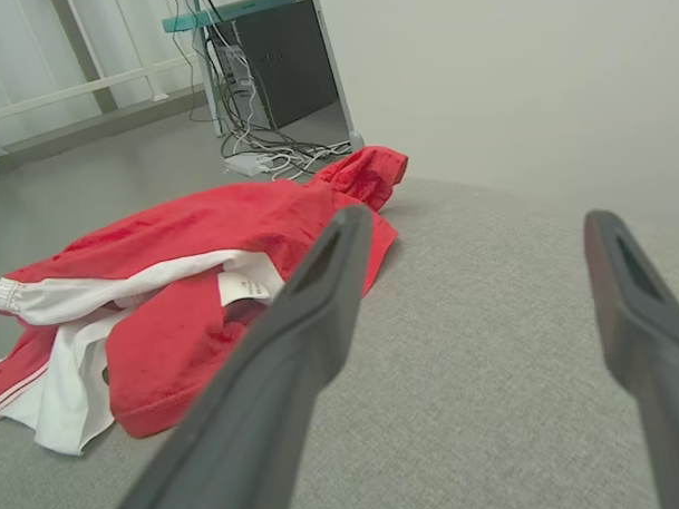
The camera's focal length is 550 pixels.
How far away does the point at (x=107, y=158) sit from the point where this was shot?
Approx. 9.1 feet
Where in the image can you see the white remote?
Not found
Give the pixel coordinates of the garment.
(x=185, y=280)
